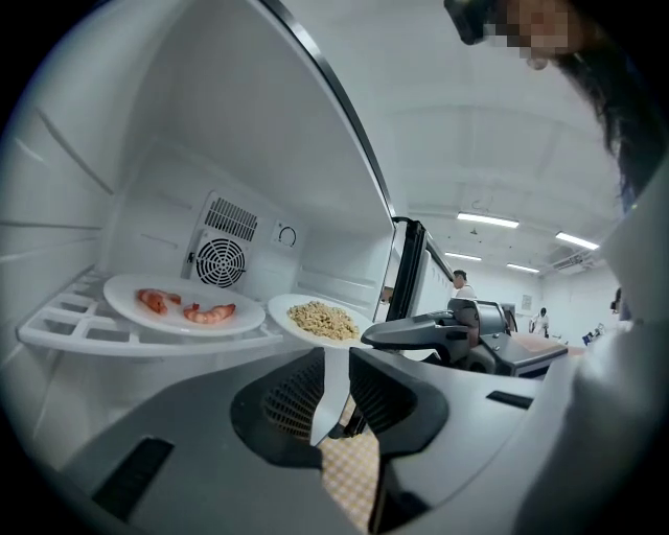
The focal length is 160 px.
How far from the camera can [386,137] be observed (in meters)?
1.974

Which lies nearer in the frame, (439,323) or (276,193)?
(439,323)

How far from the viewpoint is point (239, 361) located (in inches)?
10.64

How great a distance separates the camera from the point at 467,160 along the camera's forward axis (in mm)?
1930

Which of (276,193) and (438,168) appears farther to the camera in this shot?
(438,168)

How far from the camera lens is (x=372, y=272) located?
28.8 centimetres

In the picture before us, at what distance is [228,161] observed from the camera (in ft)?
0.513

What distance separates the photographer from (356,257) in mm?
307

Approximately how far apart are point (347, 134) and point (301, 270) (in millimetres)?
293

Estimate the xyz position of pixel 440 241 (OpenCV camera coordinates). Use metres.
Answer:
(3.434, -0.897, 4.626)

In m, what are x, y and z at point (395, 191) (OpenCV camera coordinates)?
(1.142, -1.498, 2.768)

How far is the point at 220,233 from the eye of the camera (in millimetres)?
214

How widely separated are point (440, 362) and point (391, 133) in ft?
10.334

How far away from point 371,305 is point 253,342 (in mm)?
210

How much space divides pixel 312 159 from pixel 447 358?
257 mm

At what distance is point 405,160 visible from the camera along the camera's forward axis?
2.515m

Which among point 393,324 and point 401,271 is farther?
point 401,271

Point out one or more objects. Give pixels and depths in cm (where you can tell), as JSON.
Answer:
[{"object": "white shelf", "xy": [63, 326]}, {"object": "round fan grille", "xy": [220, 261], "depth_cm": 21.7}]
